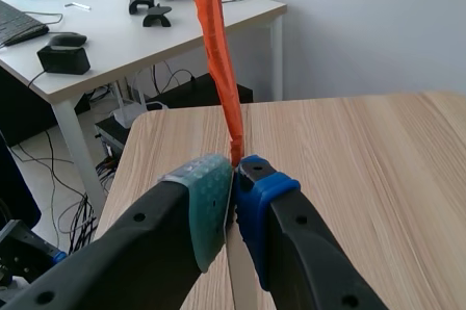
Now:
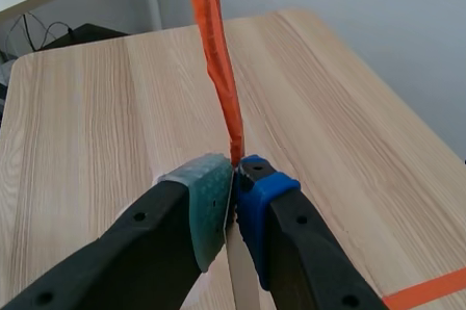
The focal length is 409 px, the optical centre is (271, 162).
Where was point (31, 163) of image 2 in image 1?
hidden
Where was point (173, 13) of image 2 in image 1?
[295, 72]
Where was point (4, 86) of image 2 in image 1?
[124, 130]
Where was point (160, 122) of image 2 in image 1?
hidden
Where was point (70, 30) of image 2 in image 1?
[192, 79]
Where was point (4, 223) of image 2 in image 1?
out of view
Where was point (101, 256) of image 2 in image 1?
on the gripper
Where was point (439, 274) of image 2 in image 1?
out of view
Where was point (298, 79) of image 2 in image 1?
[452, 186]
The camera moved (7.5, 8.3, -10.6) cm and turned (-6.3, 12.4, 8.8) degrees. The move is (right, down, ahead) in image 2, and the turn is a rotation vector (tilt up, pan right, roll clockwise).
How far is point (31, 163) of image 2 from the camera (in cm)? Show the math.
Match in image 1: hidden, so can't triangulate
Depth by eye ≈ 55.7 cm
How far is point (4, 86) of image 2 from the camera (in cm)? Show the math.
Match in image 1: (124, 130)
Lens distortion: too large to triangulate
Depth by eye ≈ 113.7 cm
